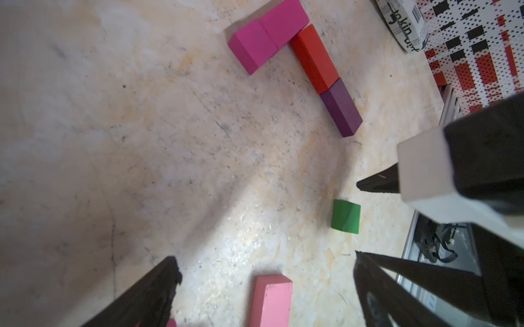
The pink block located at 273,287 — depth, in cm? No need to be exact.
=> 14 centimetres from the camera.
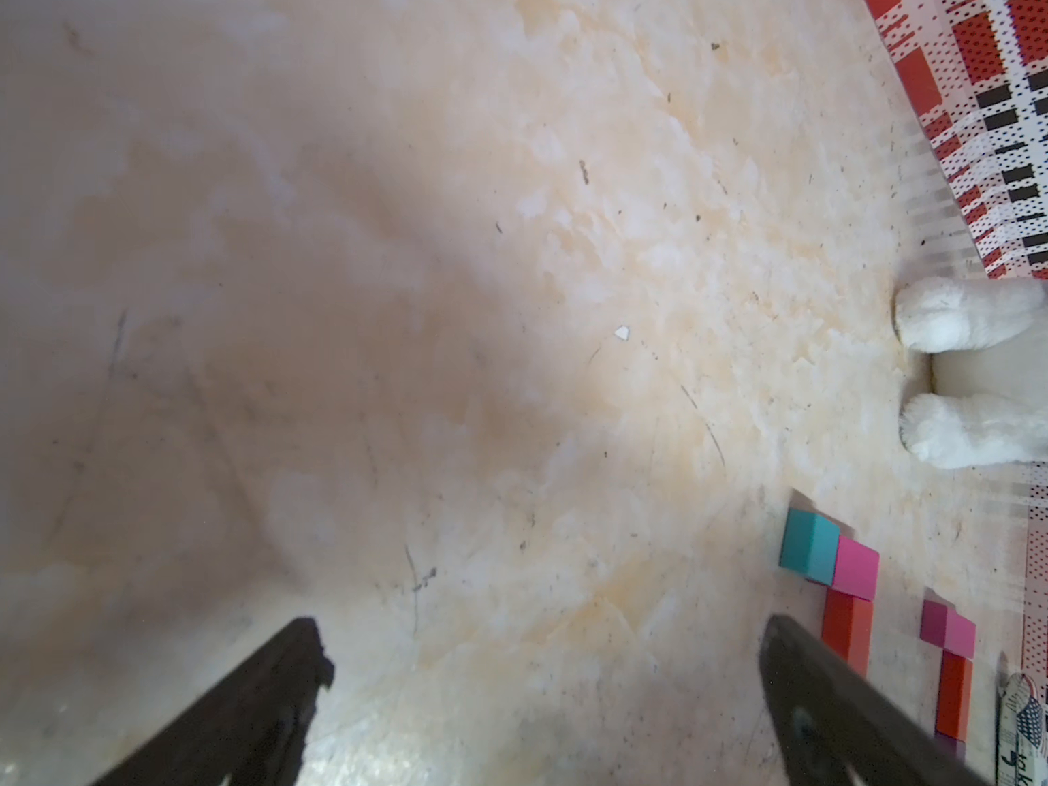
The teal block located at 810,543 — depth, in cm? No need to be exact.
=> 24 centimetres from the camera.
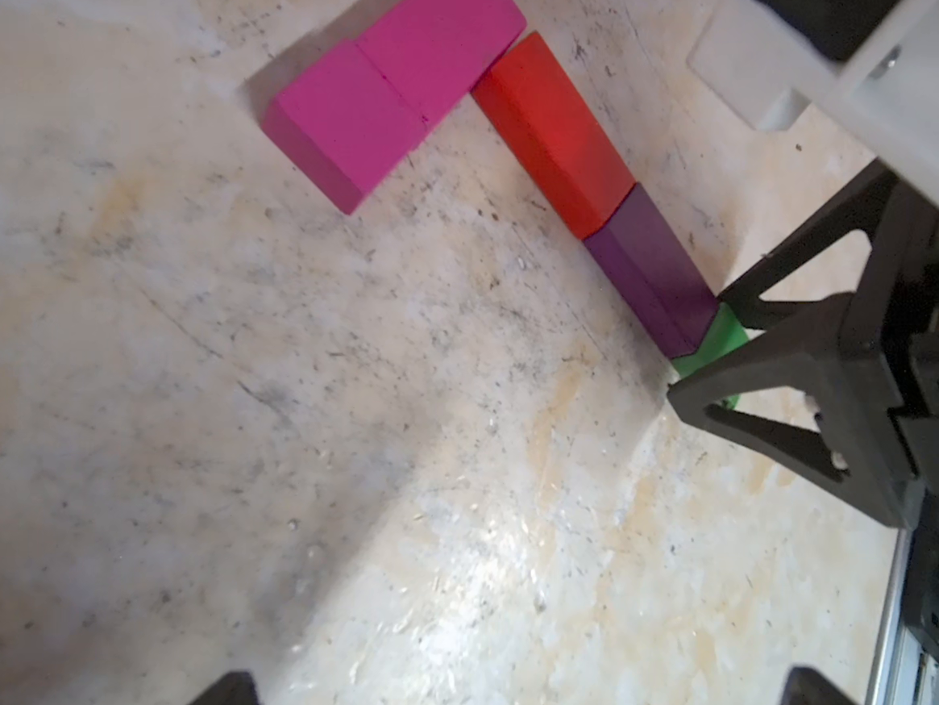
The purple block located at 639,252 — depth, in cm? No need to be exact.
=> 20 centimetres from the camera.
